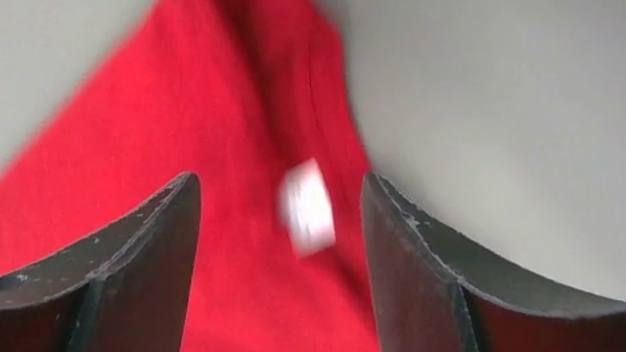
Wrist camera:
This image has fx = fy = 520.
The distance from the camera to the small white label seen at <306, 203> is 23.8 centimetres.
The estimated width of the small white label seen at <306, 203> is 2.3 centimetres.
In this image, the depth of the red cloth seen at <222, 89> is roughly 23.7 centimetres.
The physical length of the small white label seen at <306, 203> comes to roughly 4.0 centimetres.
